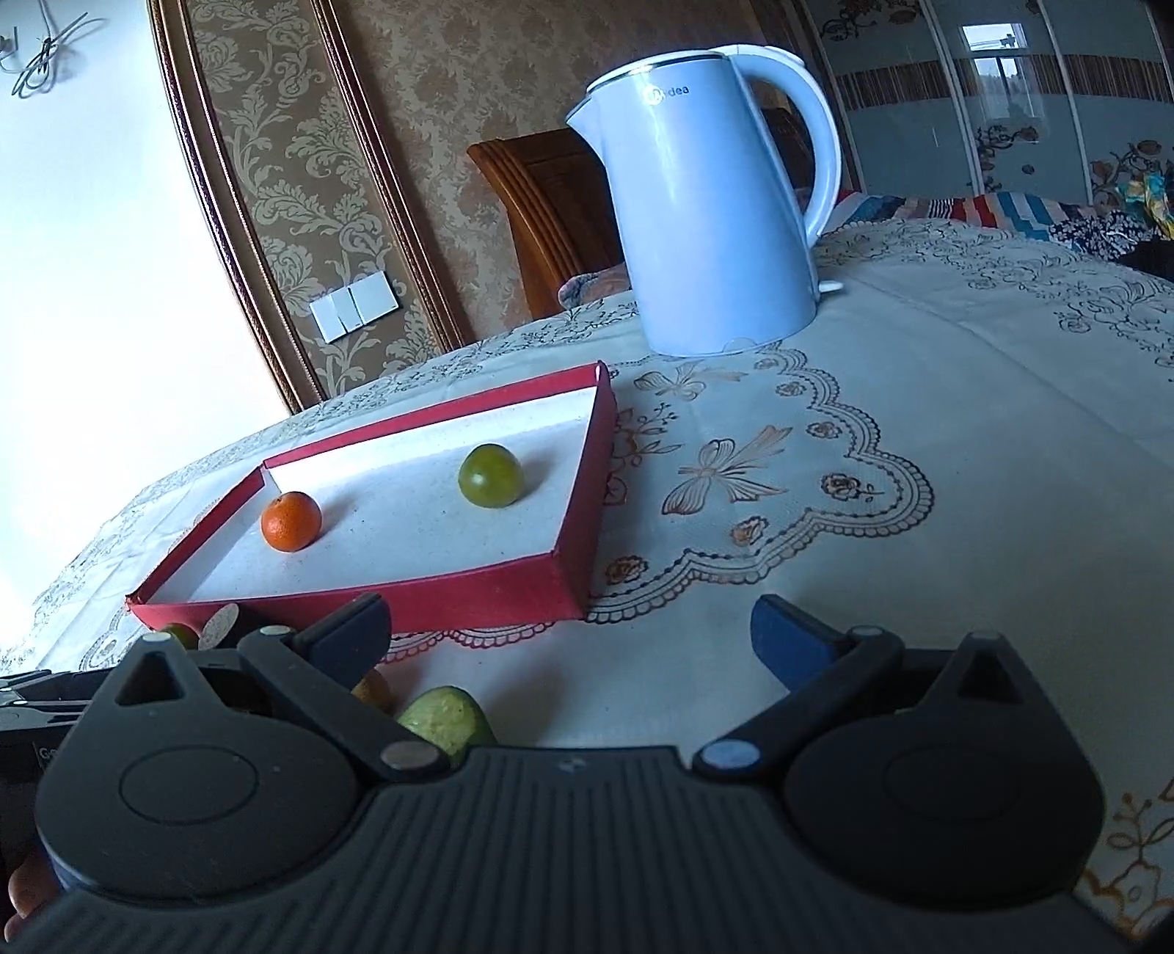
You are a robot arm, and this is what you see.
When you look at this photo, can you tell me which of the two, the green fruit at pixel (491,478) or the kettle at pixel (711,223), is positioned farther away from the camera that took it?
The kettle, it's more distant.
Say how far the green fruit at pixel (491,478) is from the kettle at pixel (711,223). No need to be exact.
It comes to 24 centimetres.
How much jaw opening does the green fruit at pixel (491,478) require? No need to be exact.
Looks like 3 centimetres.
